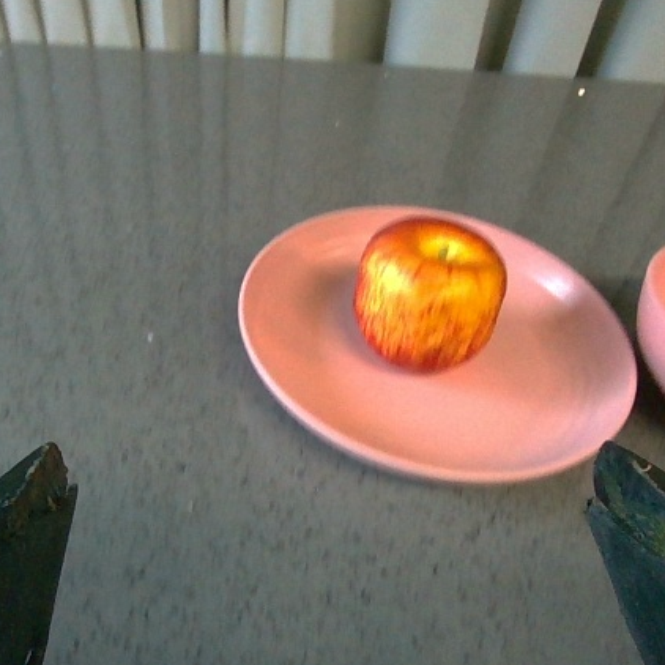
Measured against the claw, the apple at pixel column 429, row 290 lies right.
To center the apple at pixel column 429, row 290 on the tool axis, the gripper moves 6.4 cm to the right and 5.6 cm down.
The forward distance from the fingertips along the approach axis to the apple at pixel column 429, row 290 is 16.5 cm.
